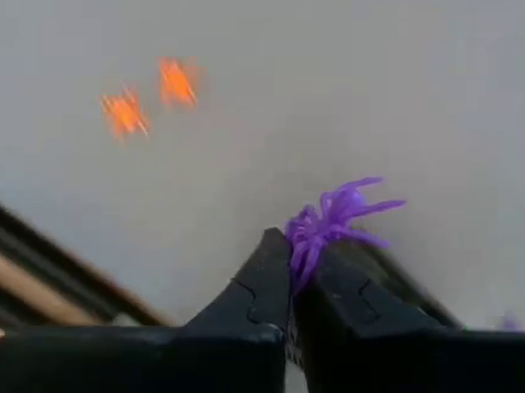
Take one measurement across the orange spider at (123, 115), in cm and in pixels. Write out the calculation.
Physical span ≈ 2.0 cm
Edges: (111, 122), (139, 108)
Span in the image = sqrt((139 - 111)^2 + (122 - 108)^2) = 31 px
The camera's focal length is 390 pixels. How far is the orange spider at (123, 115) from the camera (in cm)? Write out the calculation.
Distance = focal length * physical span / span in the image = 390 * 2.0 / 31 = 25.2 cm
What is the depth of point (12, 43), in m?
0.228
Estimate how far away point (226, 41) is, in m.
0.245
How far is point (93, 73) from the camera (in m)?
0.240
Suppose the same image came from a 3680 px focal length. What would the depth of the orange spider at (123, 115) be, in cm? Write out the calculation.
Distance = focal length * physical span / span in the image = 3680 * 2.0 / 31 = 237.4 cm
